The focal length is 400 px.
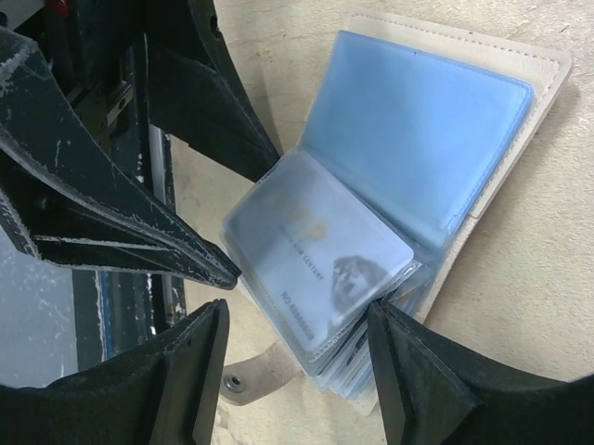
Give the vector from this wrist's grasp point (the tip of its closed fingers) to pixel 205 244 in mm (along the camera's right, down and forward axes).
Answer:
(-36, -29, 16)

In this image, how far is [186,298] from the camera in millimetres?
271

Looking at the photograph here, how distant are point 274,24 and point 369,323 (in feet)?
0.562

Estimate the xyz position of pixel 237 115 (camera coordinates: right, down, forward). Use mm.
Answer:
(-27, -48, 182)

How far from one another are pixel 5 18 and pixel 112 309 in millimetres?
252

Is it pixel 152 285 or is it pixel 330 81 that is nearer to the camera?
pixel 330 81

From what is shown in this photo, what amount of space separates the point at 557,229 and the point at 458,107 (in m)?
0.056

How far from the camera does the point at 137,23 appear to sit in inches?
6.34

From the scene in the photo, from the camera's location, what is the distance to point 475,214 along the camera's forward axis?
0.473 ft

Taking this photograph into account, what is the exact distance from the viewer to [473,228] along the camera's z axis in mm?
158

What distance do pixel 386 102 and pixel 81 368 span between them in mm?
331

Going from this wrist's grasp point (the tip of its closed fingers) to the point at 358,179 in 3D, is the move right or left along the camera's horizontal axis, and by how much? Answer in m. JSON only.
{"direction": "right", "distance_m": 0.027}

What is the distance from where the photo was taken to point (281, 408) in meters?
0.218

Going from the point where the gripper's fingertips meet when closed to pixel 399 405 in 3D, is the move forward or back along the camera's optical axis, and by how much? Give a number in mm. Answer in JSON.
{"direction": "back", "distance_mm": 45}

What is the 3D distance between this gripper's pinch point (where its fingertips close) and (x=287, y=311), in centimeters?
1.7

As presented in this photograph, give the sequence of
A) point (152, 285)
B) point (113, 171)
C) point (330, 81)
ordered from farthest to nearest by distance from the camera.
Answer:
point (152, 285), point (330, 81), point (113, 171)

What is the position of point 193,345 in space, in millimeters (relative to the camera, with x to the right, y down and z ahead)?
(-26, 31, 101)

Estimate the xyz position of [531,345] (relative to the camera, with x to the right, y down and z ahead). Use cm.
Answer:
(8.6, 4.5, 14.6)

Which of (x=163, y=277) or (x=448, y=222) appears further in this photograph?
(x=163, y=277)

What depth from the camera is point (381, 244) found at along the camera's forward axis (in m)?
0.152

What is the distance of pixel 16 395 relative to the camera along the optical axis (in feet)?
0.142

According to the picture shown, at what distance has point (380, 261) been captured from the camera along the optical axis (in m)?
0.149

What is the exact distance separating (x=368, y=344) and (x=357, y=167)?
73mm

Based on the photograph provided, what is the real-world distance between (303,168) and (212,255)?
0.059 metres

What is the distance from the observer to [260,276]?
0.177 meters

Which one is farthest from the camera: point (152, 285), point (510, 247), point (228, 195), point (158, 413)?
point (152, 285)

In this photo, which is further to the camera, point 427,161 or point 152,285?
point 152,285
